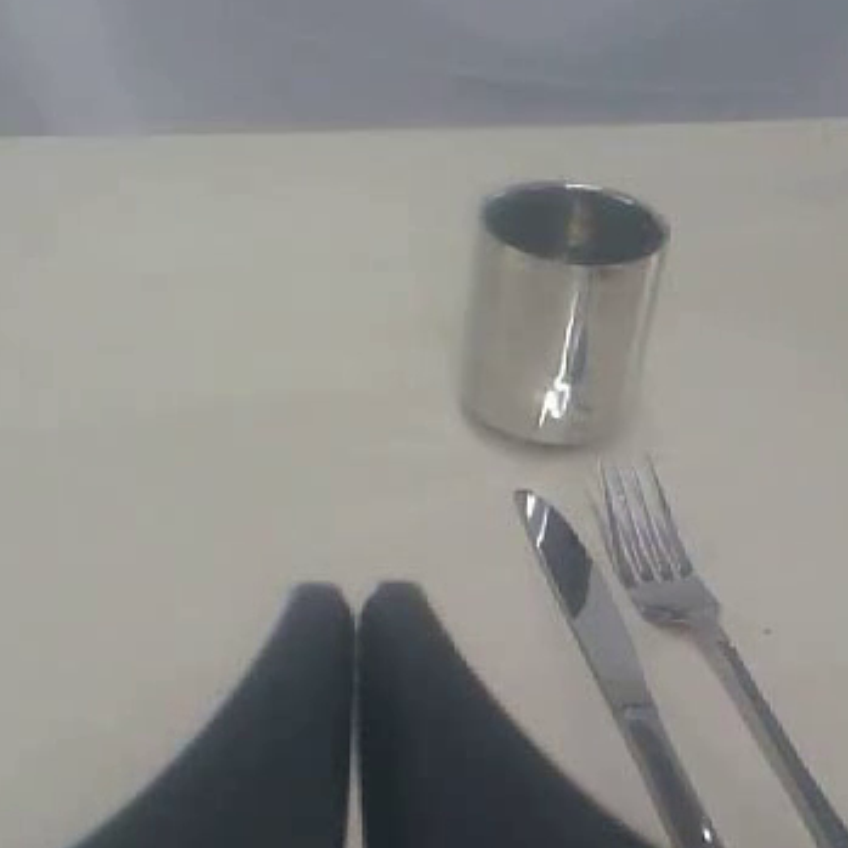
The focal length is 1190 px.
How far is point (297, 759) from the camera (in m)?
0.081
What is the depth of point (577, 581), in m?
0.383
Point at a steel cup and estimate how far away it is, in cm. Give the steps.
Location: (564, 314)
Endpoints: (543, 448), (580, 186)
Size in the image = √((580 − 543)² + (448 − 186)²) = 265 px
Physical size ≈ 10.0 cm
Depth = focal length × physical size ÷ size in the image = 1190 × 10.0 ÷ 265 = 44.9 cm
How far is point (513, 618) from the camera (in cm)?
37.1
